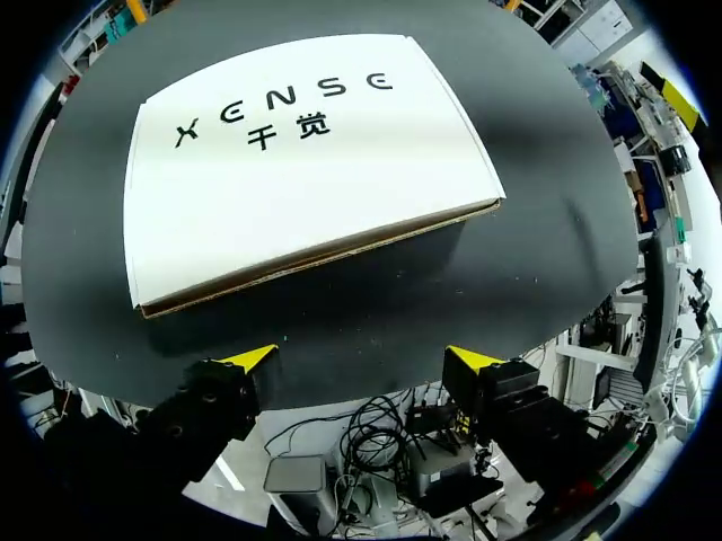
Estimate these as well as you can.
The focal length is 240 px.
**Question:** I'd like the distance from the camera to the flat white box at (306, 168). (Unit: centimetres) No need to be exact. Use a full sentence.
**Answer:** From the viewpoint of this photo, the flat white box at (306, 168) is 9 centimetres away.

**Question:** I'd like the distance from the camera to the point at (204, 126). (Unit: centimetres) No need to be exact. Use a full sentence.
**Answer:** From the viewpoint of this photo, the point at (204, 126) is 8 centimetres away.

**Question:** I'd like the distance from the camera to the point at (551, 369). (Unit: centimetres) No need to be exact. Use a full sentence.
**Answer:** From the viewpoint of this photo, the point at (551, 369) is 104 centimetres away.

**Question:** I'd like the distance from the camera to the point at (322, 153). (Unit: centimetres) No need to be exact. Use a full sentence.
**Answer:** From the viewpoint of this photo, the point at (322, 153) is 9 centimetres away.

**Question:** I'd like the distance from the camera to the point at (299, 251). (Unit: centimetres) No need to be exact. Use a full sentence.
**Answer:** From the viewpoint of this photo, the point at (299, 251) is 9 centimetres away.

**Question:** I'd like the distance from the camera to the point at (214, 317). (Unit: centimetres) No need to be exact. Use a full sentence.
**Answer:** From the viewpoint of this photo, the point at (214, 317) is 12 centimetres away.

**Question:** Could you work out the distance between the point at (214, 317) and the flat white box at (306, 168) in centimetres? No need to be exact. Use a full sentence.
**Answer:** The distance of the point at (214, 317) from the flat white box at (306, 168) is about 10 centimetres.

